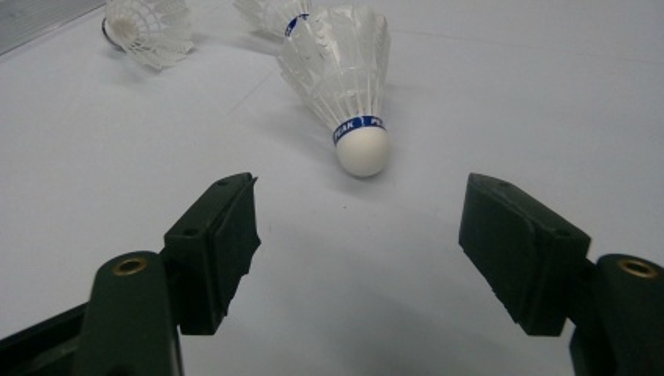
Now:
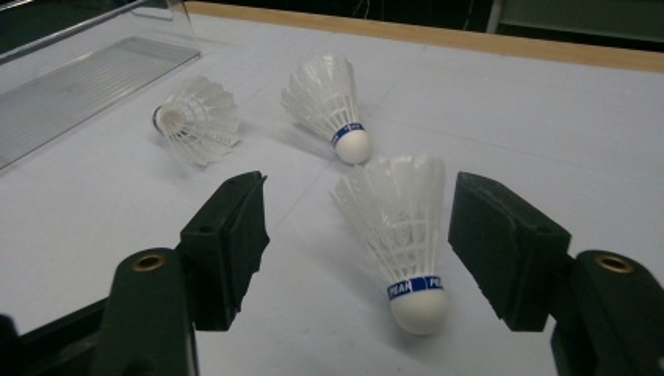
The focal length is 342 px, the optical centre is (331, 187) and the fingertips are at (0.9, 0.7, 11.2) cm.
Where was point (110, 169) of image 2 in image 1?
[60, 80]
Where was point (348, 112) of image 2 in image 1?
[300, 5]
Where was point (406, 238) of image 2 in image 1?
[349, 85]
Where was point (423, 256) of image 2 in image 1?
[365, 100]
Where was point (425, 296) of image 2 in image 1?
[364, 132]
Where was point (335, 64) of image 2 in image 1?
out of view
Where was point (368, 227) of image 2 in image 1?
[315, 84]
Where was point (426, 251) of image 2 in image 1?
[369, 96]
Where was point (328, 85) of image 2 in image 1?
out of view
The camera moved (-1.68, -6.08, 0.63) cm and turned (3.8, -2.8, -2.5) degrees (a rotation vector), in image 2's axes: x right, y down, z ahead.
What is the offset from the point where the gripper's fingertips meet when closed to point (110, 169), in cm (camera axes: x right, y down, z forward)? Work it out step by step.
Same point in image 1: (60, 80)
Lens distortion: small
With the camera's turn undone = (60, 80) rotated by (-3.8, 2.8, 2.5) degrees = (95, 97)
Shift in y = 97 - 169 = -72 px
Pixels from centre = 97 - 187 = -90 px
Depth = (focal length * move down - pixels from centre * move ahead) / shift = (342 * (-6.08) - (-90) * 0.63) / (-72) = (-2079.36 - (-56.7)) / (-72) = -2022.66 / (-72) = 28.1 cm
Right of the camera = (x - centre x) * depth / focal length = (110 - 331) * 28.1 / 342 = -18.2 cm
Down from the camera = (y - centre y) * depth / focal length = (169 - 187) * 28.1 / 342 = -1.5 cm
Offset = (right, down, depth) - fingertips = (-18.2, -1.5, 28.1) - (0.9, 0.7, 11.2) = (-19.1, -2.2, 16.9) cm
If I closed now, would that point be between the fingertips? no
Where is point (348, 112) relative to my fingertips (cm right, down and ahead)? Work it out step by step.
Same point in image 1: (300, 5)
Lens distortion: small
With the camera's turn undone = (300, 5) rotated by (-3.8, 2.8, 2.5) degrees = (325, 33)
Shift in y = 33 - 112 = -79 px
Pixels from centre = 33 - 187 = -154 px
Depth = (focal length * move down - pixels from centre * move ahead) / shift = (342 * (-6.08) - (-154) * 0.63) / (-79) = (-2079.36 - (-97.02)) / (-79) = -1982.34 / (-79) = 25.1 cm
Right of the camera = (x - centre x) * depth / focal length = (348 - 331) * 25.1 / 342 = 1.2 cm
Down from the camera = (y - centre y) * depth / focal length = (112 - 187) * 25.1 / 342 = -5.5 cm
Offset = (right, down, depth) - fingertips = (1.2, -5.5, 25.1) - (0.9, 0.7, 11.2) = (0.3, -6.2, 13.9) cm
If I closed now, would that point be between the fingertips? no
